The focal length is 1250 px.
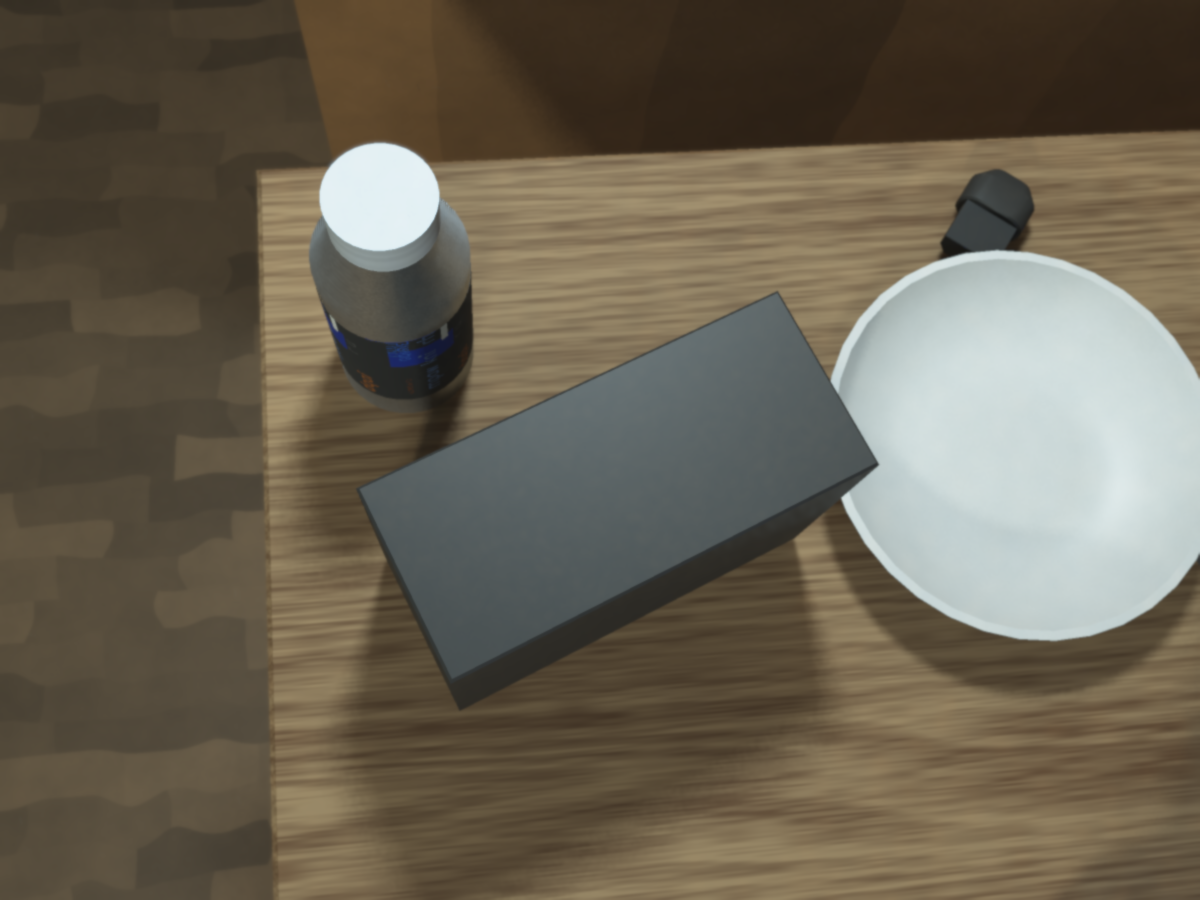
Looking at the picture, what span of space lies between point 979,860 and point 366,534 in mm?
222

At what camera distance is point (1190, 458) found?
0.419 metres

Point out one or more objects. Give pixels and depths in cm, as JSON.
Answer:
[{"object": "box", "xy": [615, 496], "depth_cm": 31.9}, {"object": "bottle", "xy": [394, 279], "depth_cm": 33.2}]

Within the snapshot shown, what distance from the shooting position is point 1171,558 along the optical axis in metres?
0.407

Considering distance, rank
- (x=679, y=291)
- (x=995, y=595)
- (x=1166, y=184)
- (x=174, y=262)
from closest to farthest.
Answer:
(x=995, y=595) < (x=679, y=291) < (x=1166, y=184) < (x=174, y=262)

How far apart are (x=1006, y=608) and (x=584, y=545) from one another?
6.47 inches

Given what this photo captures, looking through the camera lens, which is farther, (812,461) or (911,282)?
(911,282)

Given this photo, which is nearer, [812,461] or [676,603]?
[812,461]

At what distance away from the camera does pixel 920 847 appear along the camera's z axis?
39.7 centimetres

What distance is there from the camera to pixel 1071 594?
0.410m

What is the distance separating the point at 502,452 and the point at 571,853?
0.143m

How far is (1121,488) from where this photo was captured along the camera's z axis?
16.89 inches

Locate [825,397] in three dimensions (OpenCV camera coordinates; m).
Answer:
(0.060, -0.014, 0.331)

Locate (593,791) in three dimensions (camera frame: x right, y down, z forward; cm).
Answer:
(-0.2, 10.7, 39.3)

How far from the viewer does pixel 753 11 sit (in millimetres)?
734

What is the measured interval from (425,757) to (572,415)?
0.439ft

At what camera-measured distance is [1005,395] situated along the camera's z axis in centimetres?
43.7

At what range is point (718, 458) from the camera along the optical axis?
32.4 centimetres
